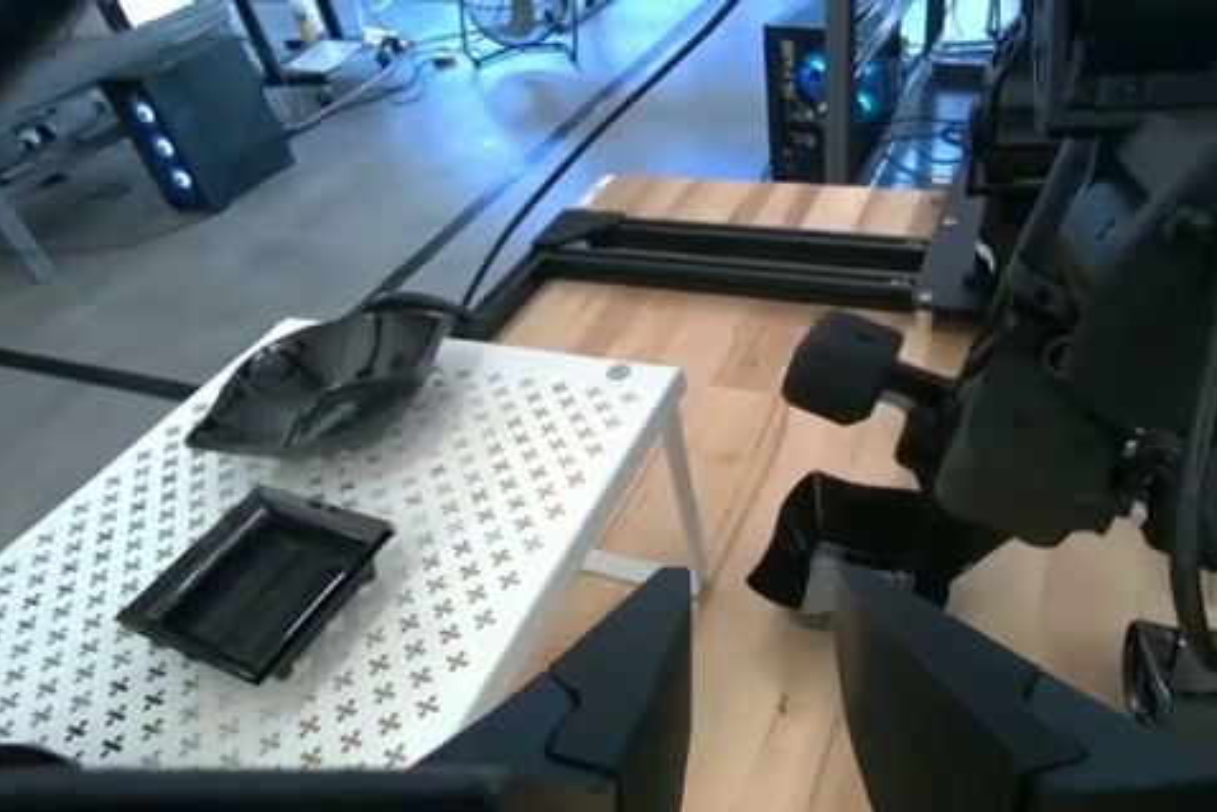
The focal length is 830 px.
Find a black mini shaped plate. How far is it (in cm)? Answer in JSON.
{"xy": [255, 589], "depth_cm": 26.5}
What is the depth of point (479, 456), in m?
0.315
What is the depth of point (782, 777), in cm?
34.9
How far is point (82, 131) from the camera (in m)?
3.310
